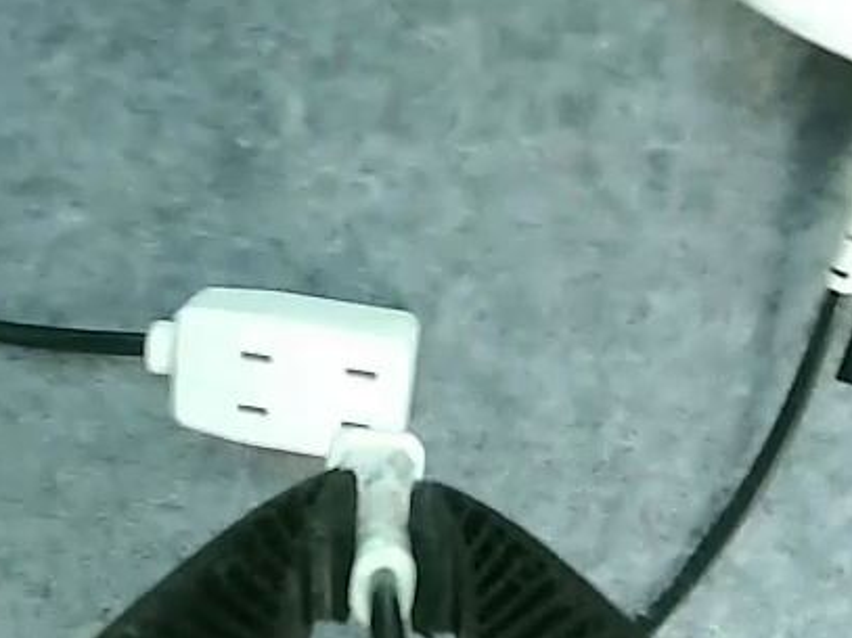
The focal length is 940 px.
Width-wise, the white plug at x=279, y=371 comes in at 1.3 inches.
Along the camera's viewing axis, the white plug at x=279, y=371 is 7.6 inches out.
